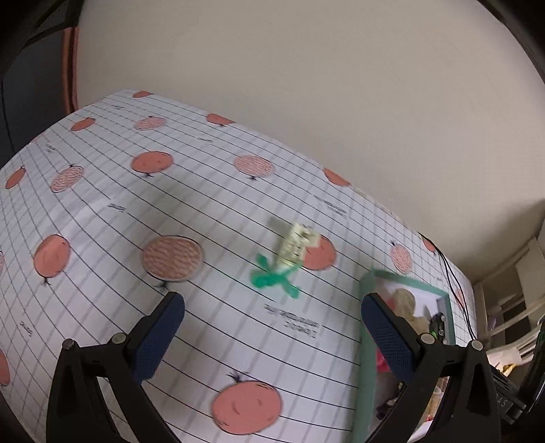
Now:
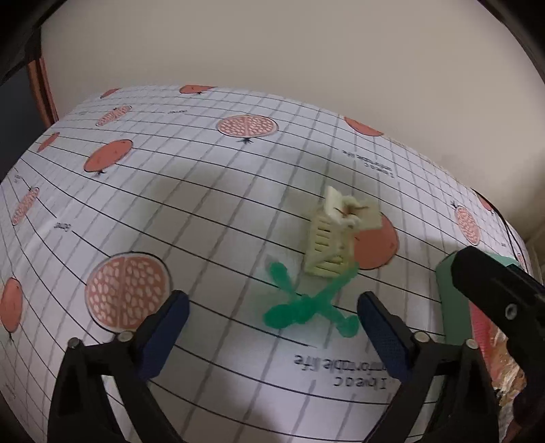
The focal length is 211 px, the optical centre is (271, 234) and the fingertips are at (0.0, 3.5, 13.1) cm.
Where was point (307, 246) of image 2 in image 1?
[279, 250]
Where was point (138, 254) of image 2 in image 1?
[183, 238]
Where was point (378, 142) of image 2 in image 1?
[343, 191]
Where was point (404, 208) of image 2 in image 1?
[347, 239]
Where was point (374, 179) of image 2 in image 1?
[331, 218]
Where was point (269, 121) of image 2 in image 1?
[269, 164]
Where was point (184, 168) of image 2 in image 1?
[212, 190]
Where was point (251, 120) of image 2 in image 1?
[257, 162]
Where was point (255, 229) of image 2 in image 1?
[252, 237]
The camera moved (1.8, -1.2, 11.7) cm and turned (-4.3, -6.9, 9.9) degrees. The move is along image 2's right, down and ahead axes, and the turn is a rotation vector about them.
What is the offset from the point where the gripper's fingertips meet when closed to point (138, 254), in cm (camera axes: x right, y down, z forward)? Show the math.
Same point in image 1: (183, 238)
Lens distortion: too large to triangulate
Depth ≈ 12.3 cm
Right of the camera ≈ -9.1 cm
Down from the camera ≈ 1.4 cm
Offset = (right, down, depth) − fingertips = (-9.1, 1.4, 12.3) − (0.0, 3.5, 13.1) = (-9.1, -2.1, -0.8) cm
Between the fingers? no
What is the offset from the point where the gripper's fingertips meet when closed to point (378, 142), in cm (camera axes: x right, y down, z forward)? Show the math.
Same point in image 1: (343, 191)
Lens distortion: too large to triangulate
Depth ≈ 24.5 cm
Right of the camera ≈ 14.8 cm
Down from the camera ≈ -12.7 cm
Offset = (right, down, depth) − fingertips = (14.8, -12.7, 24.5) − (0.0, 3.5, 13.1) = (14.8, -16.2, 11.4) cm
Between the fingers? no
